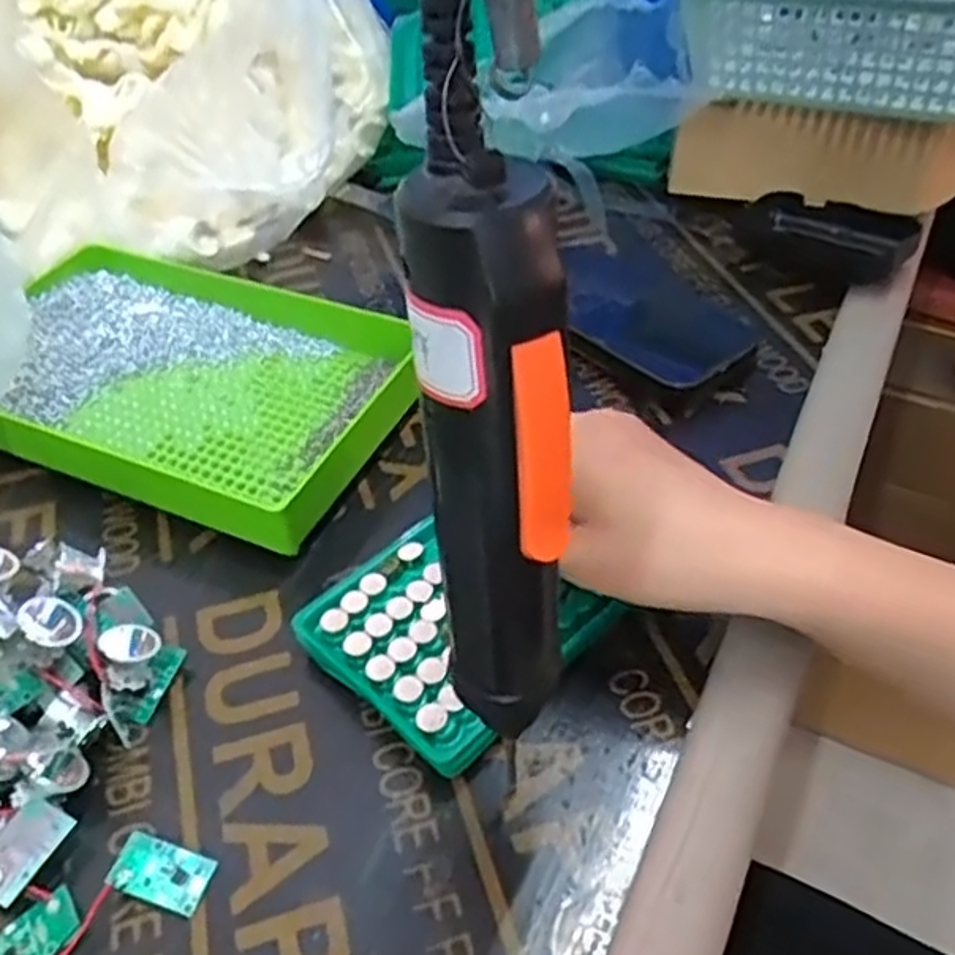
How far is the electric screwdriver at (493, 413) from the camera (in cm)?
22.0
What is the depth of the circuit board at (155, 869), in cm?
30.9
